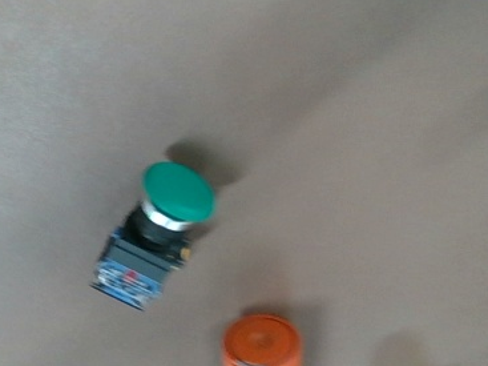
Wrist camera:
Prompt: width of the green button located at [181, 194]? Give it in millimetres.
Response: 37 millimetres.

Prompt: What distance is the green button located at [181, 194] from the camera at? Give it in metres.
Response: 0.246 metres.

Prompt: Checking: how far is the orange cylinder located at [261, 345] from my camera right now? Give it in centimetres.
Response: 29.5 centimetres.

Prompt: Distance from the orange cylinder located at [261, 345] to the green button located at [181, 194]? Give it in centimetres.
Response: 10.6 centimetres.

